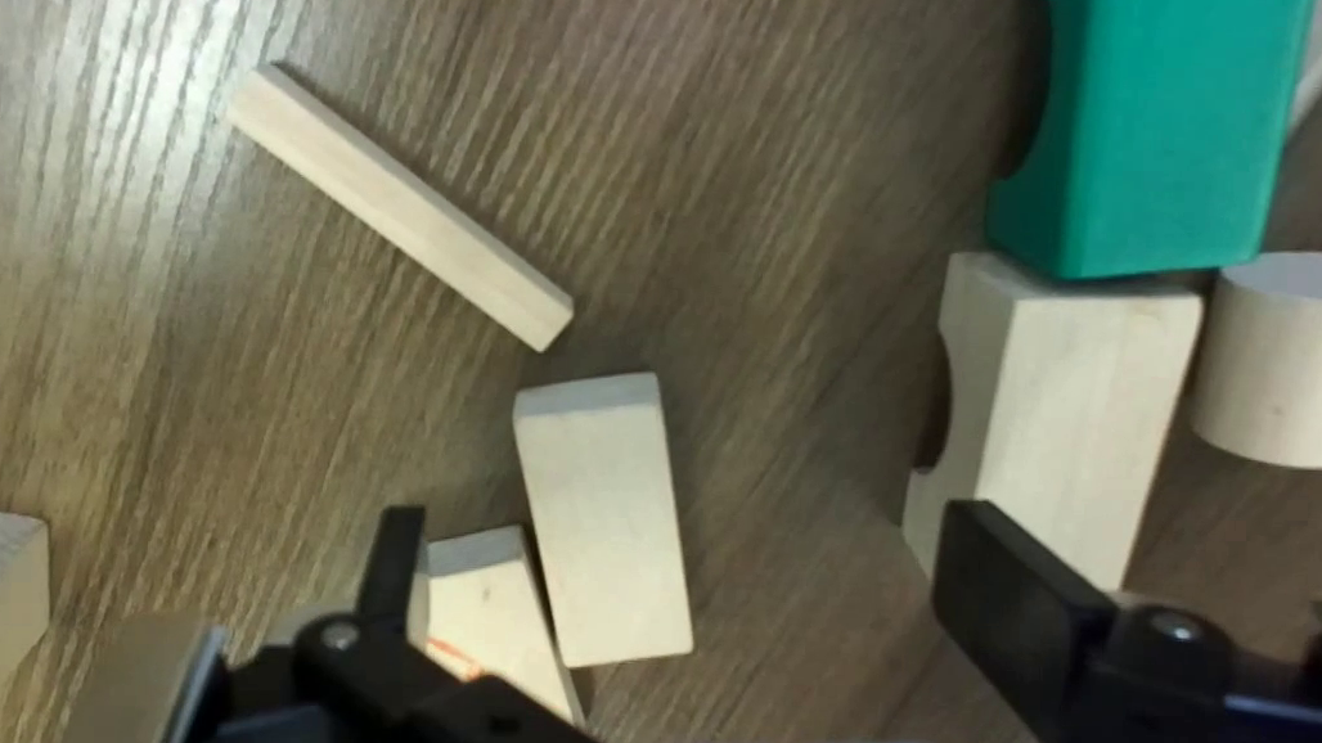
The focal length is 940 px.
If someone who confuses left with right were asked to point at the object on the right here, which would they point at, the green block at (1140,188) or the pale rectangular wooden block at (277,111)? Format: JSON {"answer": "the pale rectangular wooden block"}
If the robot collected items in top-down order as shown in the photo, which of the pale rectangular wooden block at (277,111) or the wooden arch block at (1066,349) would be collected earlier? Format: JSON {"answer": "the pale rectangular wooden block"}
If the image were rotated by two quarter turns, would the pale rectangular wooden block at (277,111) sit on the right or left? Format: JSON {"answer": "right"}
